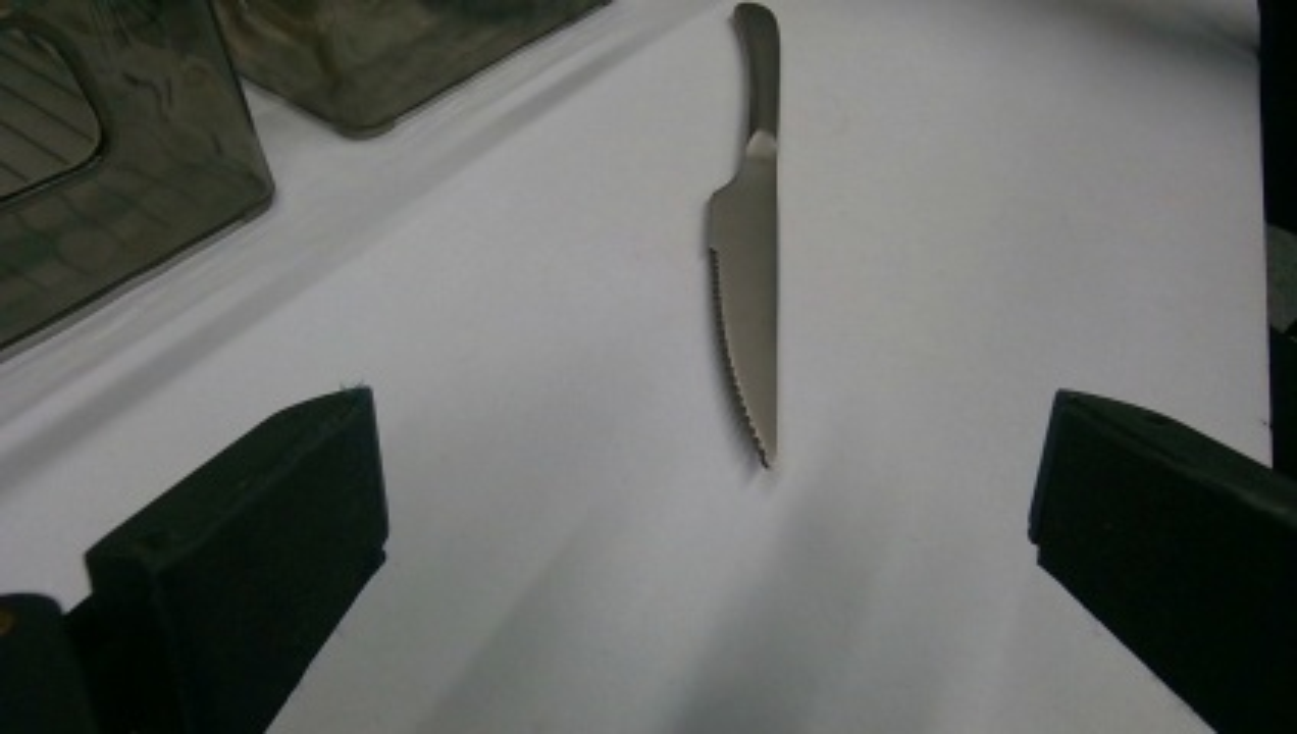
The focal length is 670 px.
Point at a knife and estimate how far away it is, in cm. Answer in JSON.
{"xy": [750, 304], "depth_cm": 18.4}
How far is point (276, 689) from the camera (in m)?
0.070
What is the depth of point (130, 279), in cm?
16.3
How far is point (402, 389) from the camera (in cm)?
15.8
